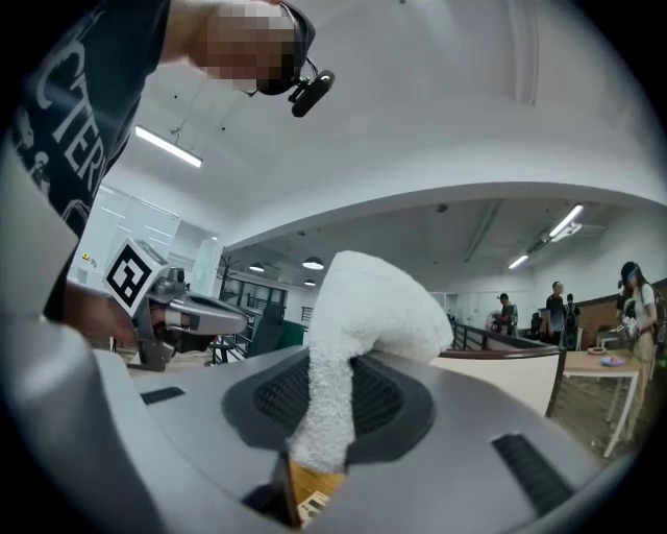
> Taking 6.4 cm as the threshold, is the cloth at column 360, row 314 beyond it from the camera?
Yes
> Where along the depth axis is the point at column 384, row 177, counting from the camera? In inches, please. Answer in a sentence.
Relative to the camera, the point at column 384, row 177 sits at a depth of 50.7 in.
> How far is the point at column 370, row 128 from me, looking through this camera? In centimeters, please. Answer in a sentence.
From the viewpoint of this photo, the point at column 370, row 128 is 157.7 cm away.
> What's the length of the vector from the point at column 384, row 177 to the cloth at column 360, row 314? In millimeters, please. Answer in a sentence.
The point at column 384, row 177 and the cloth at column 360, row 314 are 1522 mm apart.
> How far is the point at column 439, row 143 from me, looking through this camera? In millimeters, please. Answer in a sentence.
In this image, the depth of the point at column 439, row 143 is roughly 1071 mm.
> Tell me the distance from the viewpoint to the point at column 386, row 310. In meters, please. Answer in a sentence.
In camera coordinates, the point at column 386, row 310 has a depth of 0.099 m.
